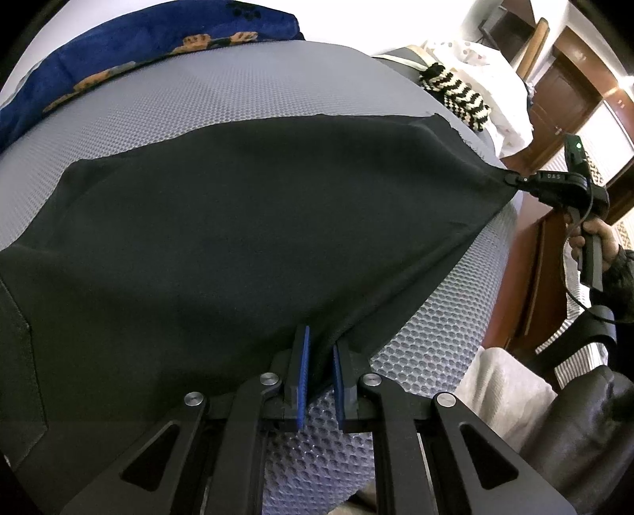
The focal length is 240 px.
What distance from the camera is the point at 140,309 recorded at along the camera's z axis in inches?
4.19

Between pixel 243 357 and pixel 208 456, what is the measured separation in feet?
0.203

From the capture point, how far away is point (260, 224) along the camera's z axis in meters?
0.148

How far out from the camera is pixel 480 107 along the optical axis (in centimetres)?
55.0

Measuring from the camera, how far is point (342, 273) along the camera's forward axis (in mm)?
147

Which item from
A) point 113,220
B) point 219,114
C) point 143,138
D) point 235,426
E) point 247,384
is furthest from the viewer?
point 219,114

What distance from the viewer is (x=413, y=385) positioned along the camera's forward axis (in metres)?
0.131

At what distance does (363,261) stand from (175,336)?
0.392 ft

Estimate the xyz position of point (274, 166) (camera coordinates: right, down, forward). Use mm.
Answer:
(-32, -77, 173)

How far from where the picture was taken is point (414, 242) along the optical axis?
0.174m

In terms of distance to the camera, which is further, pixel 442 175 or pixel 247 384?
pixel 442 175

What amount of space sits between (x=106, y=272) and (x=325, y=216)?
0.487 feet

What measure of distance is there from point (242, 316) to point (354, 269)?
7.3 centimetres

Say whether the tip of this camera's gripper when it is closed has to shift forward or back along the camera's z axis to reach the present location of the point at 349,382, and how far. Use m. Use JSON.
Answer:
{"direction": "back", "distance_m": 0.053}

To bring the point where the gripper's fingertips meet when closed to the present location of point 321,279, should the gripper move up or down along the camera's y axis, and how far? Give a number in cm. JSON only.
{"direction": "up", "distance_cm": 2.8}

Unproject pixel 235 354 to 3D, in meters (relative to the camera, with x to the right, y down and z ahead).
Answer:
(-0.041, 0.043, 0.112)

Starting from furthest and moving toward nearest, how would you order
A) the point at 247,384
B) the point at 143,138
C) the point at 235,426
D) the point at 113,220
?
the point at 143,138 → the point at 113,220 → the point at 247,384 → the point at 235,426

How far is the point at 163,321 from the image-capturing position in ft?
0.356

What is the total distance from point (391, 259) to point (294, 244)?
66 millimetres

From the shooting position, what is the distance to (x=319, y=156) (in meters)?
0.188

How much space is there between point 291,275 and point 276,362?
58 mm

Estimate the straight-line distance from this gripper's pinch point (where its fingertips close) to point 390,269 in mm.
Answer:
65

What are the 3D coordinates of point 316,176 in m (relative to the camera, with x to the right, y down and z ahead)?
(-0.001, -0.069, 0.178)

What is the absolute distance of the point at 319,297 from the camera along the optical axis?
136 millimetres

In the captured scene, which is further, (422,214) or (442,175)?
(442,175)

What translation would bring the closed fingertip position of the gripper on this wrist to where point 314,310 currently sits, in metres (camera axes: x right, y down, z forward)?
(-0.001, -0.012, 0.001)

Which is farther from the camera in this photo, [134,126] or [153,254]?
[134,126]
